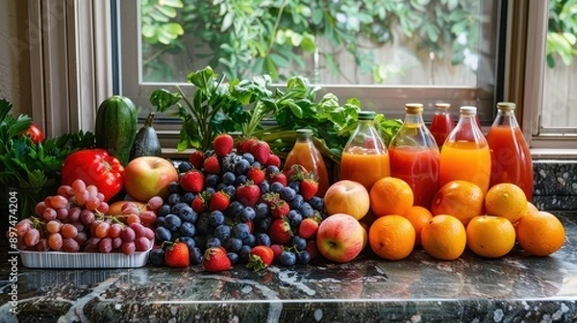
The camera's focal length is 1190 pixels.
3D distance between the bunch of grapes at (87,224) and the fruit pile at (237,209): 0.7 feet.
the juice bottle at (415,156) depth estimate: 6.1 feet.
the bunch of grapes at (87,224) depth: 5.7 feet.
depth to the green zucchini at (116,127): 6.2 feet.
estimated 3D distance, the apple at (148,177) to the juice bottle at (415,156): 1.4 feet.
